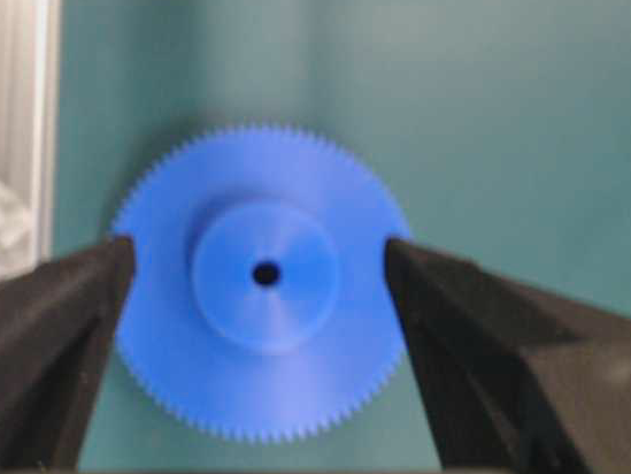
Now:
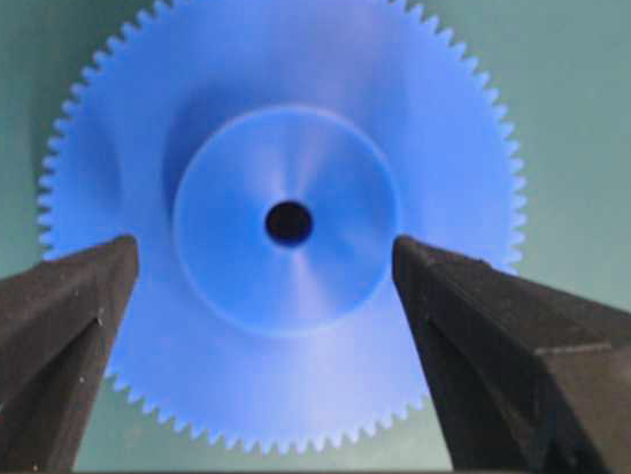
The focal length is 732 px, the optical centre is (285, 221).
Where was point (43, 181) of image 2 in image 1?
hidden
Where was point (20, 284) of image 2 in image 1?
on the gripper
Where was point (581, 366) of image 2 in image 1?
on the gripper
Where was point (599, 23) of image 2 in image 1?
[474, 185]
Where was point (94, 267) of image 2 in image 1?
on the gripper
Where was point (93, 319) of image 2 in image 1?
on the gripper
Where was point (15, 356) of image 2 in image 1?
on the gripper
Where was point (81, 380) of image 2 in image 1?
on the gripper
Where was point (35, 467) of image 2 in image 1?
on the gripper
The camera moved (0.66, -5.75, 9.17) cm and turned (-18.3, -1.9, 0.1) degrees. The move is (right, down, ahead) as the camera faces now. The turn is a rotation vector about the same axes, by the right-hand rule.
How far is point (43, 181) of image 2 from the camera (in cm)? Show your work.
Match in image 1: hidden, so can't triangulate
Estimated depth: about 17.9 cm
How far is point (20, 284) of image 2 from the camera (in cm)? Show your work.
Match in image 1: it moves with the camera, so can't triangulate
Estimated depth: about 12.3 cm
